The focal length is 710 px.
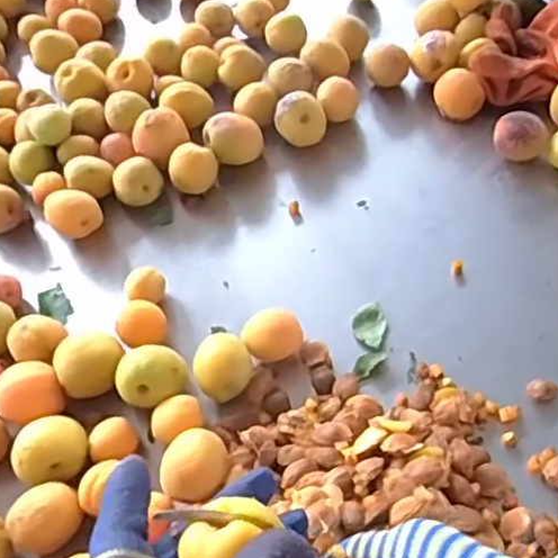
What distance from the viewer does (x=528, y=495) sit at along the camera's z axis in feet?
1.501

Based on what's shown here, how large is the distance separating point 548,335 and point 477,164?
188 mm

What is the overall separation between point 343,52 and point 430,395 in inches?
14.29

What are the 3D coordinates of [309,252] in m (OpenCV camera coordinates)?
(0.027, -0.022, 0.600)

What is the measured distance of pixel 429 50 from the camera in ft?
2.194

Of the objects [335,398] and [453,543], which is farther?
[335,398]

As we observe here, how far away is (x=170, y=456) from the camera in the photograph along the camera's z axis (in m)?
0.462

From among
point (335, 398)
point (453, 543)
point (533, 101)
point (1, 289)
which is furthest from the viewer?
point (533, 101)

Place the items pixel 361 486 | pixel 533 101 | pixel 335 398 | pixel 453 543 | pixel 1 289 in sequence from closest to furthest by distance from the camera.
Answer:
pixel 453 543, pixel 361 486, pixel 335 398, pixel 1 289, pixel 533 101

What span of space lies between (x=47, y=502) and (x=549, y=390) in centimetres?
33.7

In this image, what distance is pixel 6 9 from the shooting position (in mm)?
836

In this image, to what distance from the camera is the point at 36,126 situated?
0.658 metres

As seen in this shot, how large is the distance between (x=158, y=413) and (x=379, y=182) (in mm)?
295

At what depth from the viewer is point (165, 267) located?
611mm

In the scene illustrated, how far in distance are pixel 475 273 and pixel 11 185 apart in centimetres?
41.6

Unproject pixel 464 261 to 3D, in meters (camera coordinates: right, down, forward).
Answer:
(0.152, -0.014, 0.574)

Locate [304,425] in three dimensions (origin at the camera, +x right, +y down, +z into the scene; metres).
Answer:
(0.018, 0.100, 0.486)

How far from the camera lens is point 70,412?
0.518 metres

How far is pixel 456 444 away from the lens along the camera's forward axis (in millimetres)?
458

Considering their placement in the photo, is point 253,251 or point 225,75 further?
point 225,75

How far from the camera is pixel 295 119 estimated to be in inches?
25.34

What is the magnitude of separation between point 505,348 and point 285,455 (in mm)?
189

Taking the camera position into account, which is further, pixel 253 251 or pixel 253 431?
pixel 253 251
